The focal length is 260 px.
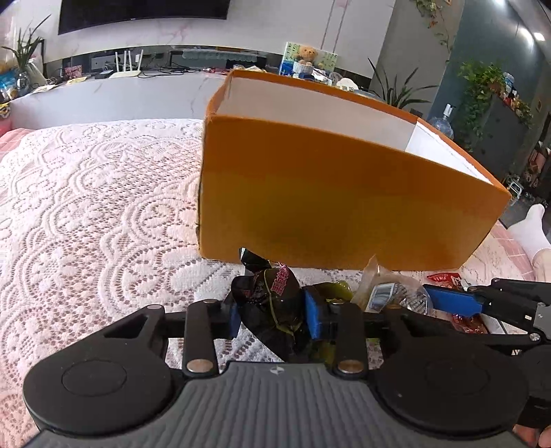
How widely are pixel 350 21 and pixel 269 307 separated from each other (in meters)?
2.004

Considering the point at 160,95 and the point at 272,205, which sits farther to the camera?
the point at 160,95

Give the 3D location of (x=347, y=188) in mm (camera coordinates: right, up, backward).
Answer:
(45, 28, -159)

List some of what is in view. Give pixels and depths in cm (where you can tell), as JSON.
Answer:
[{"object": "orange box", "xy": [327, 192], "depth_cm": 16.0}, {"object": "clear wrapped snack", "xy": [389, 293]}, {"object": "dark snack packet", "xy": [269, 296], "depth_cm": 12.5}, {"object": "lace cloth", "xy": [103, 206]}]

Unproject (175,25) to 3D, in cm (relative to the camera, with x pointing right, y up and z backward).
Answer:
(-65.3, 131.3, -114.1)

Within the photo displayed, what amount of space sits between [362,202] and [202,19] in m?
1.739

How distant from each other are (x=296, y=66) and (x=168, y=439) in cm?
181.8

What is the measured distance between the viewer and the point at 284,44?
1.403m

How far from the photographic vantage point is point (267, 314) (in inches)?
4.84

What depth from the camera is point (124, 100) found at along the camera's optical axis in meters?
1.208

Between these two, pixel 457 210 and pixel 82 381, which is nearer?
pixel 82 381

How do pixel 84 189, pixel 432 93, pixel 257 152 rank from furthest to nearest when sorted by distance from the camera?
pixel 432 93 > pixel 84 189 > pixel 257 152

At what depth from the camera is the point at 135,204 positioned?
0.745 feet

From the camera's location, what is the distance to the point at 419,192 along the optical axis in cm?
16.6

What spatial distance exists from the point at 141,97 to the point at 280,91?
1397 millimetres

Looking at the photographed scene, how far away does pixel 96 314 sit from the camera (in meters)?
0.139

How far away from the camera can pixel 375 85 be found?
1.713 m

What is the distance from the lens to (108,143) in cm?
30.8
